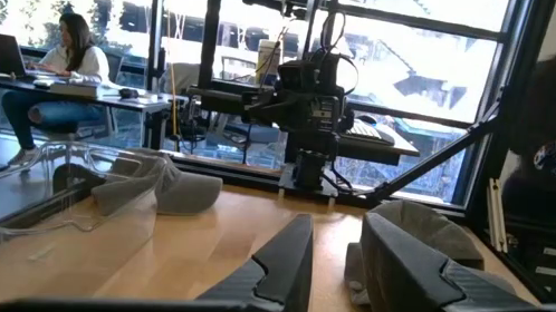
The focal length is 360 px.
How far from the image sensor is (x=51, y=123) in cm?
275.7

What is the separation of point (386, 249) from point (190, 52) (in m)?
3.685

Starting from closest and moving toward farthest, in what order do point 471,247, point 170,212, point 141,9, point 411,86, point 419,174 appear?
point 471,247, point 170,212, point 419,174, point 411,86, point 141,9

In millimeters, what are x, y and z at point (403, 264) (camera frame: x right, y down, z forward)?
(25, 22, 70)

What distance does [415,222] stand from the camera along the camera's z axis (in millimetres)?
590

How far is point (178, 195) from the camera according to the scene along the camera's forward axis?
2.006 feet

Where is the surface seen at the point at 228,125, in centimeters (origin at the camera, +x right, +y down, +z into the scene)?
(-41.2, -25.5, 307.8)

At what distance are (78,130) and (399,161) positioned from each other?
8.837 feet

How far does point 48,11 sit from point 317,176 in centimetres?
365.6

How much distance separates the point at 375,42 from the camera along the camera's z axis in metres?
2.794

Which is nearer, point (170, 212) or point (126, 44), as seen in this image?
point (170, 212)

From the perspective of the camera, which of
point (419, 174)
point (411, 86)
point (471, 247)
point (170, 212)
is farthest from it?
point (411, 86)

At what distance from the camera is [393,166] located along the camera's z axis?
121.5 cm

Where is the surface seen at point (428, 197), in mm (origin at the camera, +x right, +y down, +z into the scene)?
(345, 96, 807)

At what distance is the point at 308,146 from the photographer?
0.754m

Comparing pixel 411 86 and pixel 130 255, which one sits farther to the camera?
pixel 411 86

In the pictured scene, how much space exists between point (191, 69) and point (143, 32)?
2.312 feet

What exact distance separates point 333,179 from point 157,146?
176.5cm

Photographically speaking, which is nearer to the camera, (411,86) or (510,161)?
(510,161)

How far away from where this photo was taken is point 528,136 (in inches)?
29.55

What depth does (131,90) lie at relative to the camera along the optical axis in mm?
2215

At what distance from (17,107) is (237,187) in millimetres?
2668

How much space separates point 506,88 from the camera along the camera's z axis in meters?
0.679
